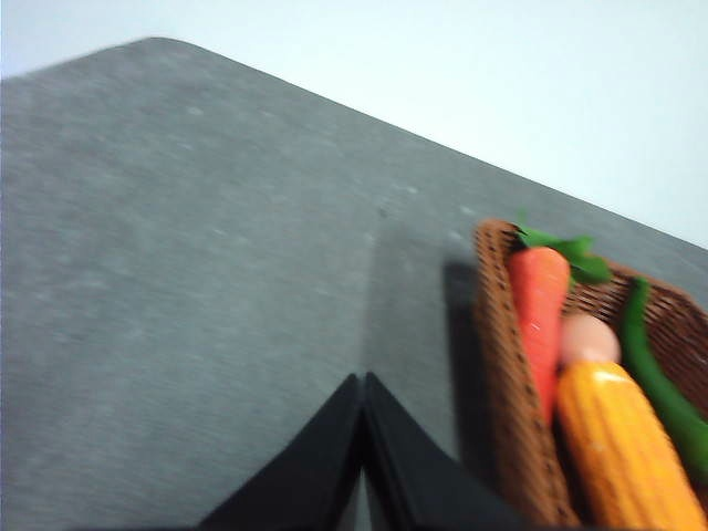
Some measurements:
The picture puts the corn at pixel (630,454) at a depth of 24.6 cm.
The carrot at pixel (539,311) appears at a camera distance of 32.9 cm.
In this photo, of the basket at pixel (500,366) and the green vegetable at pixel (653,377), the more distant one is the green vegetable.
Checking the point at (376,212) against the point at (655,394), the farther from the camera turns out to be the point at (376,212).
A string stretched from the green vegetable at pixel (653,377) to the carrot at pixel (539,311) would measure 9.8 cm.
As the crow flies, the corn at pixel (630,454) to the basket at pixel (500,366) is 7.2 cm.
